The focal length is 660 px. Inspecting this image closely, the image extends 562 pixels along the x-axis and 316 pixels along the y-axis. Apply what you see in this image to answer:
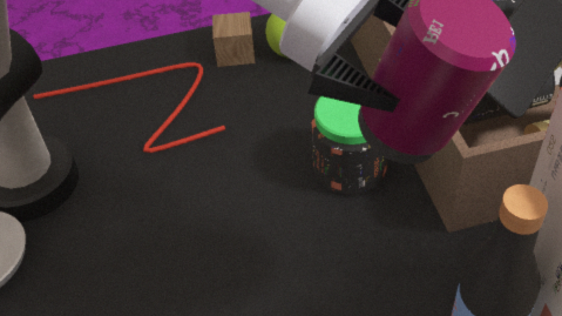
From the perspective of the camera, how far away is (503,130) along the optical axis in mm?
792

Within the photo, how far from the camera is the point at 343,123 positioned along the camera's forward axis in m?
0.685

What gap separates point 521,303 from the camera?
486 mm

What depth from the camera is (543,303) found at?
1.733 ft

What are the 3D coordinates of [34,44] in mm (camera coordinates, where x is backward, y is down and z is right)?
(-2246, -382, -816)

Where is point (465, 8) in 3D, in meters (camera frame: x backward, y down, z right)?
(-0.423, -0.099, 0.123)

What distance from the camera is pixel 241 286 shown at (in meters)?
0.679

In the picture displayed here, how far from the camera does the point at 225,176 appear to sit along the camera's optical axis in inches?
30.55

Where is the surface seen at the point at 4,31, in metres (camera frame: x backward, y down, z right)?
(-0.602, -0.114, -0.245)

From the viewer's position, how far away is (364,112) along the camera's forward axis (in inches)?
19.43

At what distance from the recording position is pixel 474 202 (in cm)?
67.4

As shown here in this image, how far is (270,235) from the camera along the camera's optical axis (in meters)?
0.717
